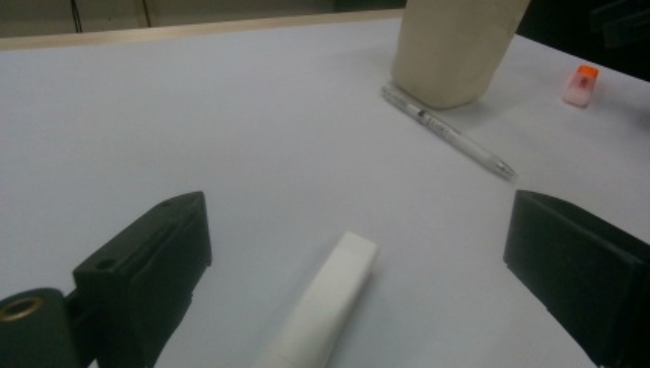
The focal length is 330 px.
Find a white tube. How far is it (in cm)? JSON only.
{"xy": [301, 347], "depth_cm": 12.2}
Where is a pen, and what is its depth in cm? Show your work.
Location: (426, 118)
Endpoints: (381, 88), (514, 177)
Apparent size = √((514 - 381)² + (177 - 88)²) = 160 px
Real size ≈ 14.5 cm
Depth = focal length · real size / apparent size = 330 · 14.5 / 160 = 29.9 cm
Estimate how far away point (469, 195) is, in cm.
23.5
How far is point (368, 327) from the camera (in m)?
0.155
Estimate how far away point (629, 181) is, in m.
0.273
